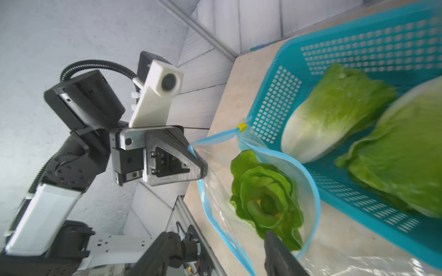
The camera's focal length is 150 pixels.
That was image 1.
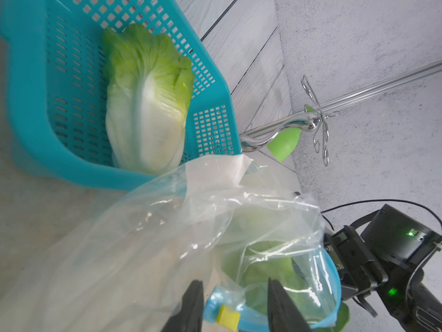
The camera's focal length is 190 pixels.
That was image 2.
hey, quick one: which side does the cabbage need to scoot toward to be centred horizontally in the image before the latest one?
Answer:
left
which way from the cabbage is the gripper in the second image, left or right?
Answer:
right
